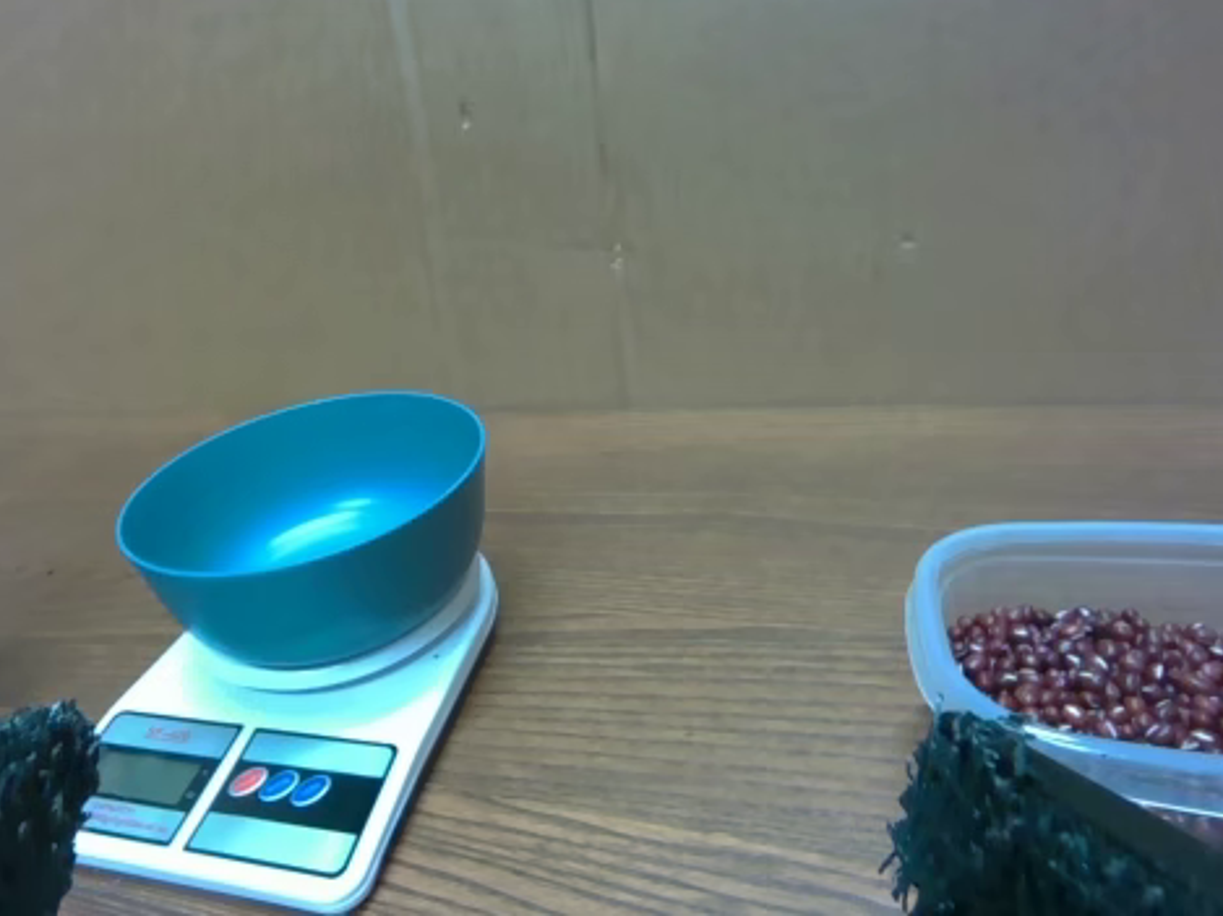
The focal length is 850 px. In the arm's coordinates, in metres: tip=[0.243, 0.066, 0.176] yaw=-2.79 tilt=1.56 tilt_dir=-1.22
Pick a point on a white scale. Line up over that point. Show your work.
White scale: pixel (264, 760)
Where the gripper would land: below the picture
Error right in the picture ≈ -0.126 m
Error up in the picture ≈ 0.180 m
Picture right, in the arm's axes = (cos(yaw), sin(yaw)) = (cos(-2.79), sin(-2.79)) = (-0.939, -0.344)
Picture up, in the arm's axes = (-sin(yaw), cos(yaw)) = (0.344, -0.939)
Move = error right * picture right + error up * picture up = -0.126 * (-0.939, -0.344) + 0.180 * (0.344, -0.939) = (0.180, -0.126) m
Target = tip + move = (0.243, 0.066) + (0.180, -0.126) = (0.423, -0.060) m
Distance to move = sqrt(0.180^2 + (-0.126)^2) = 0.220 m
Lined up already (within 0.02 m)? 0.220 >= 0.02, so no
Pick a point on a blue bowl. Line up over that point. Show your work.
Blue bowl: pixel (298, 536)
Where the gripper would land: below the picture
Error right in the picture ≈ -0.141 m
Error up in the picture ≈ 0.322 m
Picture right, in the arm's axes = (cos(yaw), sin(yaw)) = (cos(-2.79), sin(-2.79)) = (-0.939, -0.344)
Picture up, in the arm's axes = (-sin(yaw), cos(yaw)) = (0.344, -0.939)
Move = error right * picture right + error up * picture up = -0.141 * (-0.939, -0.344) + 0.322 * (0.344, -0.939) = (0.243, -0.254) m
Target = tip + move = (0.243, 0.066) + (0.243, -0.254) = (0.486, -0.188) m
Distance to move = sqrt(0.243^2 + (-0.254)^2) = 0.352 m
Lined up already (within 0.02 m)? 0.352 >= 0.02, so no
